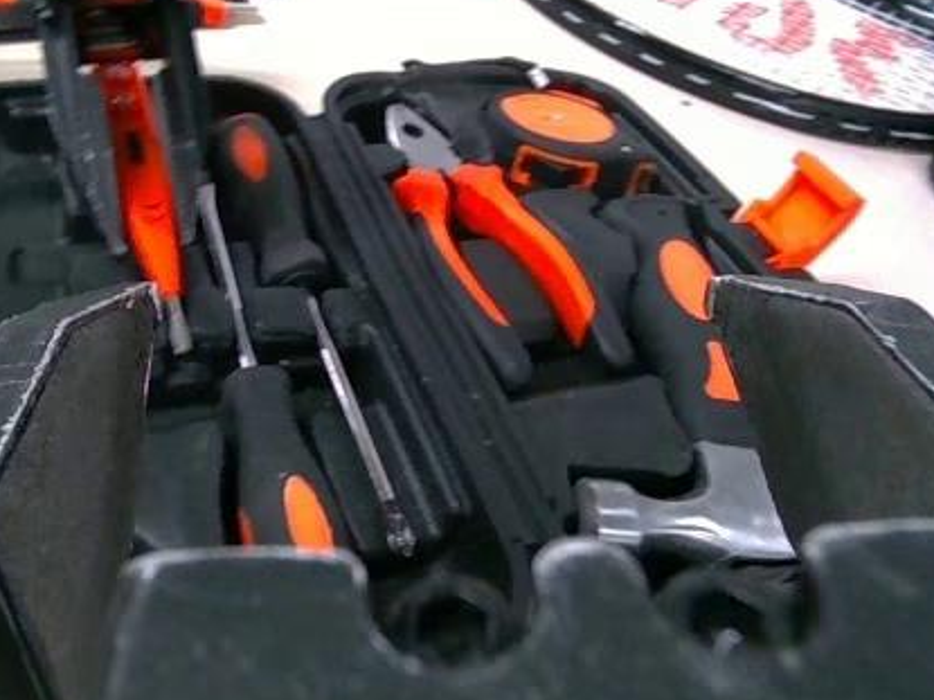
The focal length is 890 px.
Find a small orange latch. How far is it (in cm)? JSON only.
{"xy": [815, 205], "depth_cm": 32.4}
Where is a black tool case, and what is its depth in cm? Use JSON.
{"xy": [34, 633], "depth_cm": 6.3}
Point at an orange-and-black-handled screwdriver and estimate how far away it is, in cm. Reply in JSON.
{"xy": [284, 494], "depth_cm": 21.1}
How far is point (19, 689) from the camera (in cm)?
6.3
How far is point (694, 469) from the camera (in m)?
0.248
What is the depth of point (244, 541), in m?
0.208
